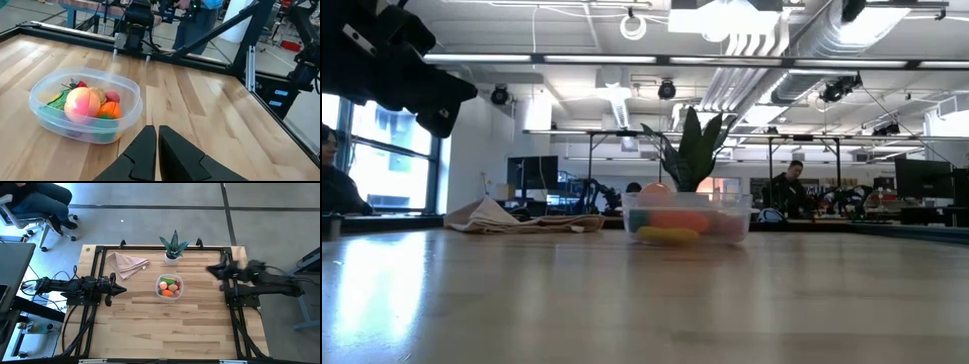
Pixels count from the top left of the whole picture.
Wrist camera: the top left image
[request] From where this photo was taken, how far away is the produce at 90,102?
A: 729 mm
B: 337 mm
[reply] B
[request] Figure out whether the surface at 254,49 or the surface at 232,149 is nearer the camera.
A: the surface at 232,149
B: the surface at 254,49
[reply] A
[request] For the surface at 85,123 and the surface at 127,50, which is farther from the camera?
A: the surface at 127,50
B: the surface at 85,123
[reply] A
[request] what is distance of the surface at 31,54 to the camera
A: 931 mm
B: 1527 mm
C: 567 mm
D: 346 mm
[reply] C
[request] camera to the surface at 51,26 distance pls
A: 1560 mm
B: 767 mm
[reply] B
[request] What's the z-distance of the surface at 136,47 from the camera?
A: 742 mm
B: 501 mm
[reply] A
